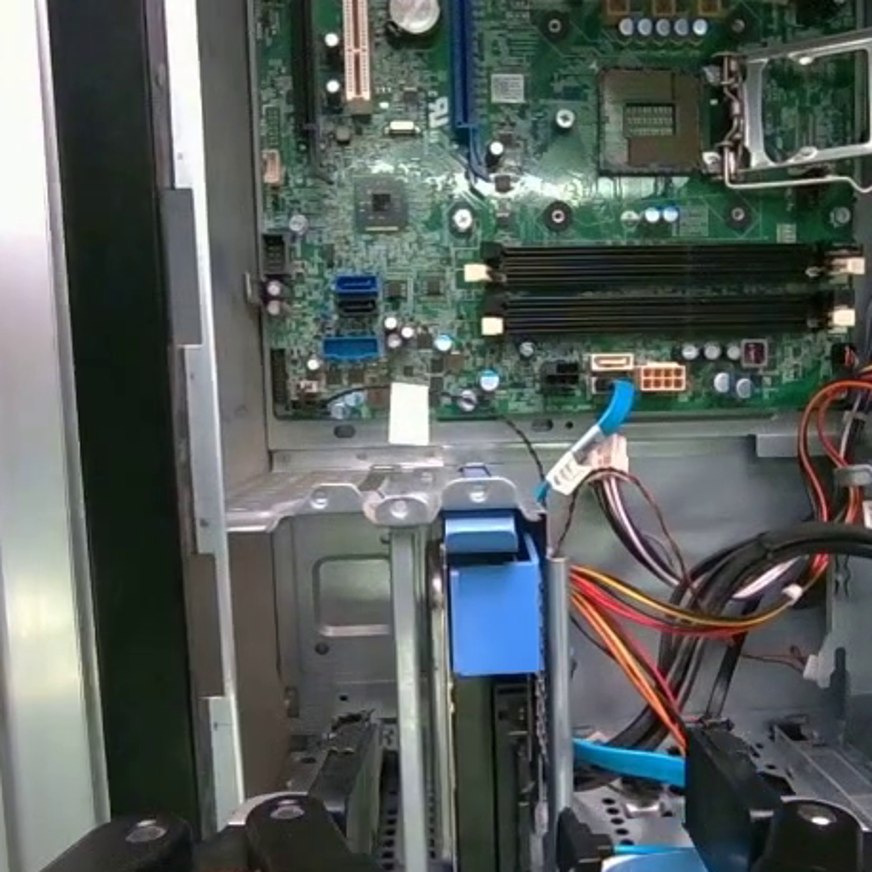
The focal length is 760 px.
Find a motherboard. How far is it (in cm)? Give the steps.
Location: (507, 227)
Edges: (263, 209), (852, 209)
Size in the image = 852 − 263 = 589 px
Actual size ≈ 24.5 cm
Distance from the camera = focal length × actual size ÷ size in the image = 760 × 24.5 ÷ 589 = 31.6 cm
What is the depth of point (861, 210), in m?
0.327
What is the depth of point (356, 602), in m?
0.336
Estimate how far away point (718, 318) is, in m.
0.311
